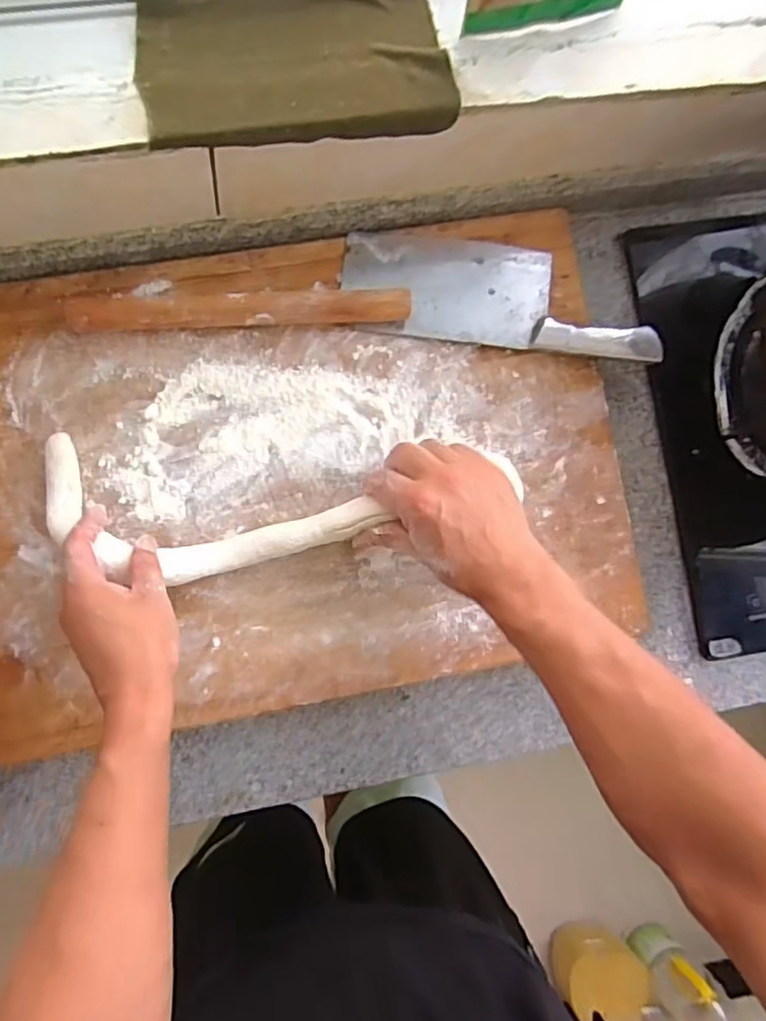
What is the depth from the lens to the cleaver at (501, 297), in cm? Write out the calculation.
Edges: (340, 287), (651, 328)
Physical size across the view ~ 27.4 cm
Size in the image = sqrt((651 - 340)**2 + (328 - 287)**2) = 314 px
Focal length ~ 620 px
Distance = focal length * physical size / size in the image = 620 * 27.4 / 314 = 54.1 cm
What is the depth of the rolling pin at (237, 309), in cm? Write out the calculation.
Edges: (63, 315), (411, 304)
Physical size across the view ~ 29.2 cm
Size in the image = sqrt((411 - 63)**2 + (315 - 304)**2) = 348 px
Distance = focal length * physical size / size in the image = 620 * 29.2 / 348 = 52.0 cm
